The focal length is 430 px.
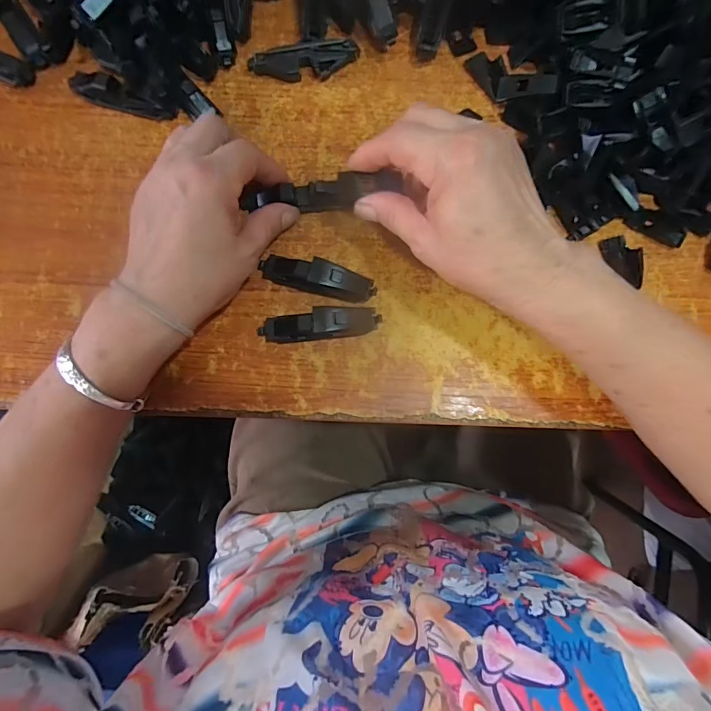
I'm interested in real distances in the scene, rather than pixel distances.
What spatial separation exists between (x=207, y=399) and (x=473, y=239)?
7.84 inches

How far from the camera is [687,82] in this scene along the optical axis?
30.3cm

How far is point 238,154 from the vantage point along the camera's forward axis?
25.9 cm

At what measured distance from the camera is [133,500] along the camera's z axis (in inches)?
30.40

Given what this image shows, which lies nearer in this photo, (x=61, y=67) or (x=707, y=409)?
(x=707, y=409)

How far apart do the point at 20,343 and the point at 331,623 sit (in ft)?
0.907

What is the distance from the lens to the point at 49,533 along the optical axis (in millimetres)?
236

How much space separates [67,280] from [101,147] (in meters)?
0.104

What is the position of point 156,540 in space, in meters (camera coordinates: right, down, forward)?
(-0.359, 0.334, 0.759)

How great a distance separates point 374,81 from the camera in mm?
338

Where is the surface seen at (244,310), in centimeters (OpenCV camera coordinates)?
(-8.0, -3.2, 30.5)

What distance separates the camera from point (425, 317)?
12.22 inches

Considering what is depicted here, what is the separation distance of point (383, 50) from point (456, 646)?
407 mm

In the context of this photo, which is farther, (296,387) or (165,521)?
(165,521)

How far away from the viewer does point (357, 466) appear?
44.3 centimetres

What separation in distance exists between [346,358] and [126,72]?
256 millimetres

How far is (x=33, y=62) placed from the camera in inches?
12.60

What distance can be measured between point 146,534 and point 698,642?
0.795 m

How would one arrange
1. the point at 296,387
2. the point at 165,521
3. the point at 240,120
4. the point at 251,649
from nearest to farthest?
the point at 251,649, the point at 296,387, the point at 240,120, the point at 165,521

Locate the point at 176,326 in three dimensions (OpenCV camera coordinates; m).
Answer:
(-0.102, -0.016, 0.241)

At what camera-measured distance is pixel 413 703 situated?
0.189 metres

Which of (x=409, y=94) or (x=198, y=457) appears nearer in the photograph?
(x=409, y=94)

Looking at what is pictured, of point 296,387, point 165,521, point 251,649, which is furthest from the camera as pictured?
point 165,521
